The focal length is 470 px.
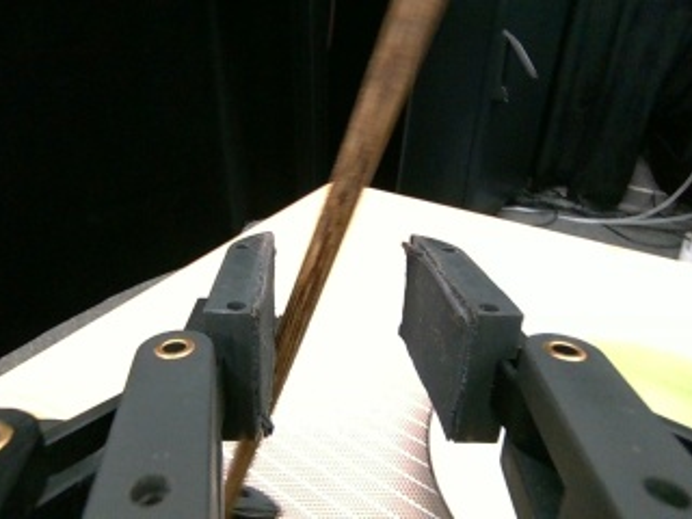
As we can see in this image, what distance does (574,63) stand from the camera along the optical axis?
182.6 cm

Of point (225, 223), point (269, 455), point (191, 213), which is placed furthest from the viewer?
point (225, 223)

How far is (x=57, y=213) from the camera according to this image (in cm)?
96.8

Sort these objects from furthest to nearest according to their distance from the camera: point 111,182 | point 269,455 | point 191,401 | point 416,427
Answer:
1. point 111,182
2. point 416,427
3. point 269,455
4. point 191,401

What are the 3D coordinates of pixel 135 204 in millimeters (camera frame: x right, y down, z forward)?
(-529, -138, 1129)

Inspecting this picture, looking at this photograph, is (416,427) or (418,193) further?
(418,193)

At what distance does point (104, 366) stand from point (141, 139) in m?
0.89

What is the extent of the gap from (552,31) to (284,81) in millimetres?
954

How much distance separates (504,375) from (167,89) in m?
1.21

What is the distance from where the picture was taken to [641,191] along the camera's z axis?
1.94 m

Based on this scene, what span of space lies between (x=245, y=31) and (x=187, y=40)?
19.0 cm

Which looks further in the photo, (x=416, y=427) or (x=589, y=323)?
(x=589, y=323)

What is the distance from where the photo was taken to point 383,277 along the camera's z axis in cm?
44.3

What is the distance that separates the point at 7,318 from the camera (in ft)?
3.09

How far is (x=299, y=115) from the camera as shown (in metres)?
1.42

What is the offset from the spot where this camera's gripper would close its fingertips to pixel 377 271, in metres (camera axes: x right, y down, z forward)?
(0.031, 0.003, 0.340)

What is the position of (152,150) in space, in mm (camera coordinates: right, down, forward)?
(-482, -272, 1124)

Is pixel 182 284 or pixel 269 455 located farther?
pixel 182 284

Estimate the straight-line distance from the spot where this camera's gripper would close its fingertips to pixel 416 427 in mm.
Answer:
217

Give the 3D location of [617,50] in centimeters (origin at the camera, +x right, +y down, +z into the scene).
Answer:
(95.3, -73.9, 175.2)

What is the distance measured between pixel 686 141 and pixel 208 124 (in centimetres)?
165.5

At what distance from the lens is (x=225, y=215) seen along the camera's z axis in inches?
55.39

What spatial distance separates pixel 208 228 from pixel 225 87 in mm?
401

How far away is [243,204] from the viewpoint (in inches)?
56.82

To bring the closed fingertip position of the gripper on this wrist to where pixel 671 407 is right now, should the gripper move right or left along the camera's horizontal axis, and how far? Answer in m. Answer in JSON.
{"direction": "right", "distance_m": 0.170}

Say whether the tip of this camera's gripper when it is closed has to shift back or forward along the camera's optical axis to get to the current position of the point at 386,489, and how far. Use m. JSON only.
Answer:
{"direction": "forward", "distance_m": 0.151}

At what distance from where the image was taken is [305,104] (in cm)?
139.1
